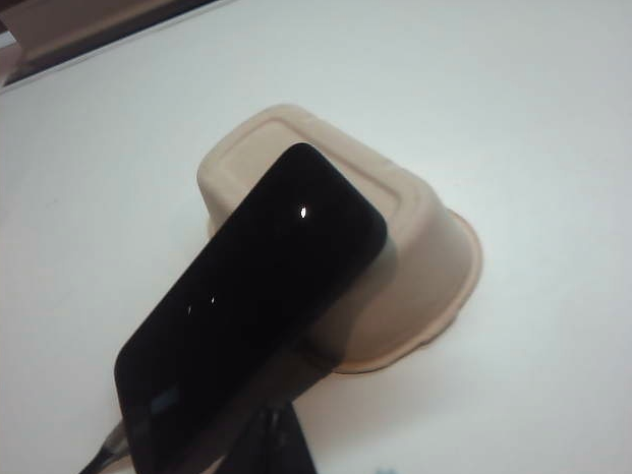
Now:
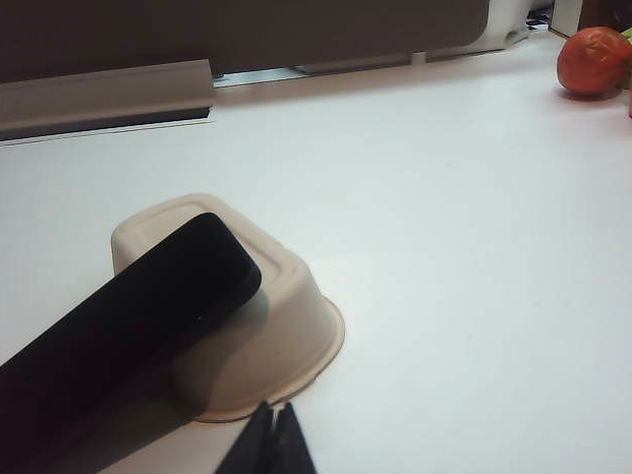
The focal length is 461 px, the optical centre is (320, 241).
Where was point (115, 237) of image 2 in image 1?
[201, 179]
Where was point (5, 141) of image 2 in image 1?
[55, 65]
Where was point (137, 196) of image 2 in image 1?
[206, 109]
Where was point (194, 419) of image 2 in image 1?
[332, 371]
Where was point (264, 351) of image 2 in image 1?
[397, 299]
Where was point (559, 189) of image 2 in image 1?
out of view
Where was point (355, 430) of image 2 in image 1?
[517, 374]
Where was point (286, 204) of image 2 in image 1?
[374, 91]
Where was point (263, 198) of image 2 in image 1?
[344, 87]
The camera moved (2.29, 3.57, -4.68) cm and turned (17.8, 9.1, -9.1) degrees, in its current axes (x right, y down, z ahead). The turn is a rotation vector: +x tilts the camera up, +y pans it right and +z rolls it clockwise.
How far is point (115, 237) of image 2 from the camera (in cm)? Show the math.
Same point in image 1: (201, 179)
Lens distortion: small
Corrected for the turn = (201, 179) rotated by (-17.8, -9.1, 9.1) degrees = (119, 298)
Shift in y = 298 - 237 = 61 px
Pixels from centre = 298 - 241 = 57 px
Depth = (focal length * move down - pixels from centre * move ahead) / shift = (461 * 3.57 - 57 * (-4.68)) / 61 = (1645.77 - (-266.76)) / 61 = 1912.53 / 61 = 31.4 cm
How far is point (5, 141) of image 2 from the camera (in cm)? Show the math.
Same point in image 1: (55, 65)
Lens distortion: small
Corrected for the turn = (55, 65) rotated by (-17.8, -9.1, 9.1) degrees = (-3, 161)
Shift in y = 161 - 141 = 20 px
Pixels from centre = 161 - 241 = -80 px
Depth = (focal length * move down - pixels from centre * move ahead) / shift = (461 * 3.57 - (-80) * (-4.68)) / 20 = (1645.77 - 374.4) / 20 = 1271.37 / 20 = 63.6 cm
